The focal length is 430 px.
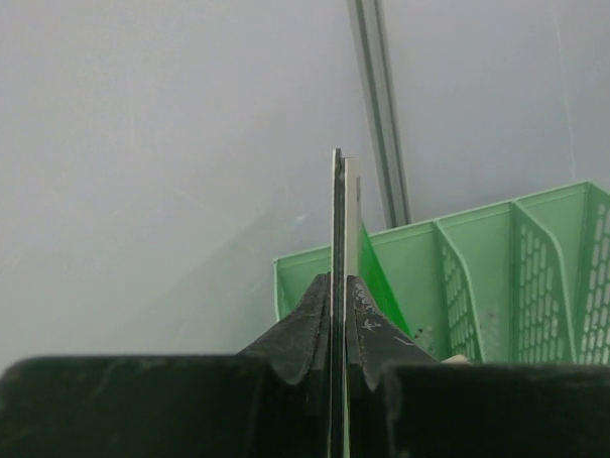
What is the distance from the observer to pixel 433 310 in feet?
1.50

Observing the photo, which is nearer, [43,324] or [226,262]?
[43,324]

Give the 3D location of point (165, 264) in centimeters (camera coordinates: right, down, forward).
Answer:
(-10.8, 2.8, 35.3)

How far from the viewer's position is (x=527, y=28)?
435mm

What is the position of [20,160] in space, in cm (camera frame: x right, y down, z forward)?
(-16.5, -4.0, 26.8)

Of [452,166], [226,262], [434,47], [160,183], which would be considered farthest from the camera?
[452,166]

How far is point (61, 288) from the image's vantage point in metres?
0.29

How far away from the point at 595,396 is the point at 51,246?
313 mm

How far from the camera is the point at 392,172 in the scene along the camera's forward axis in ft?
2.00

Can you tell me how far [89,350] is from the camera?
312mm

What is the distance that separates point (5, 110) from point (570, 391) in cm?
30.6

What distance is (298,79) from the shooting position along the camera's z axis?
454 millimetres

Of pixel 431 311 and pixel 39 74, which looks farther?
pixel 431 311

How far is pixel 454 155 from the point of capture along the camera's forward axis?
56.0 cm

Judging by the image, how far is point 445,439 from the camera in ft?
0.10

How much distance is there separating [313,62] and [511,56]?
8.64 inches

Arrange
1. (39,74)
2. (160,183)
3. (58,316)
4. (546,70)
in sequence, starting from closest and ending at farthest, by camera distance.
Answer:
(39,74) → (58,316) → (160,183) → (546,70)

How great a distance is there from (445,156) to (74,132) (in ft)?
1.44

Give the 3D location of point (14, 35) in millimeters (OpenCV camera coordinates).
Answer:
(-162, -109, 258)

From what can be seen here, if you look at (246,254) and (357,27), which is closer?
(246,254)

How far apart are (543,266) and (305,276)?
0.728ft

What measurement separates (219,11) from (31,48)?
15.3 centimetres

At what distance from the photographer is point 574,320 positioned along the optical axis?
1.603 feet
